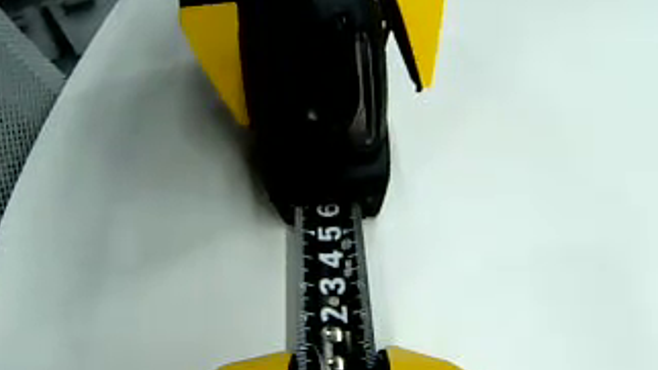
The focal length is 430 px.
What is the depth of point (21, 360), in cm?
12.2
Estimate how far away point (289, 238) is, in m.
0.161
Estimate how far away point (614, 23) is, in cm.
25.2
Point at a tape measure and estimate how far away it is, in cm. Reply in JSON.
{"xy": [336, 352], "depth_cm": 11.6}
